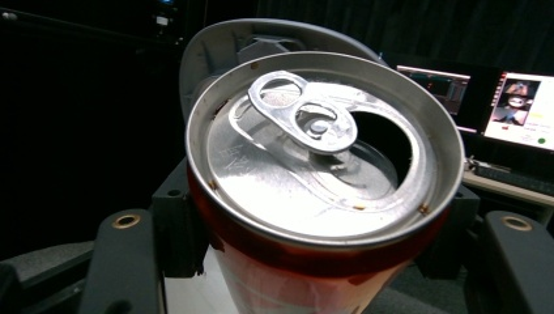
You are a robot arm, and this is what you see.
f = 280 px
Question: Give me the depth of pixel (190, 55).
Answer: 8.6 inches

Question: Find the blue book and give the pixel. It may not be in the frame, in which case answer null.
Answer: null

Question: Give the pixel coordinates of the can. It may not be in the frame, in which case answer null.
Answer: (320, 190)

